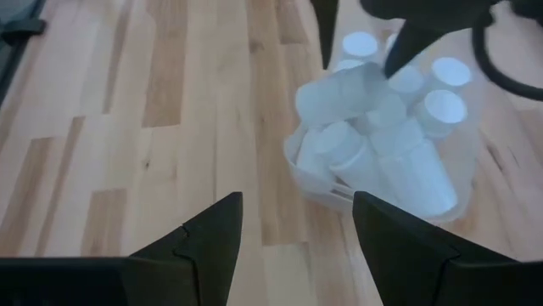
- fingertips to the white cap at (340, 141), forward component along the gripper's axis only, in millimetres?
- Around 117 millimetres.
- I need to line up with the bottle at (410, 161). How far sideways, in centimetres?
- 8.8 centimetres to the right.
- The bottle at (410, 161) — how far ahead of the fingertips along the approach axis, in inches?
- Around 3.5 inches.
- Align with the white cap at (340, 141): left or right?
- Right.
